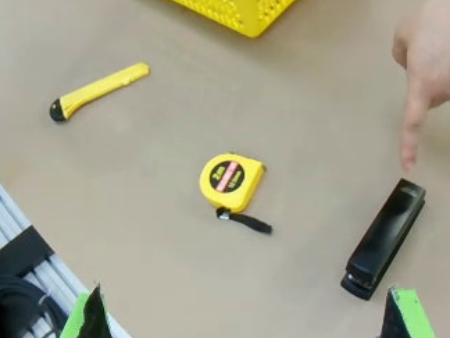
Q: Rotate the picture 90 degrees clockwise. Does the round yellow tape measure end up below or above the black desk stapler?
A: Above.
Q: Should a centred tool travel away from or towards the right side of the frame to grab the black desk stapler?
A: Towards.
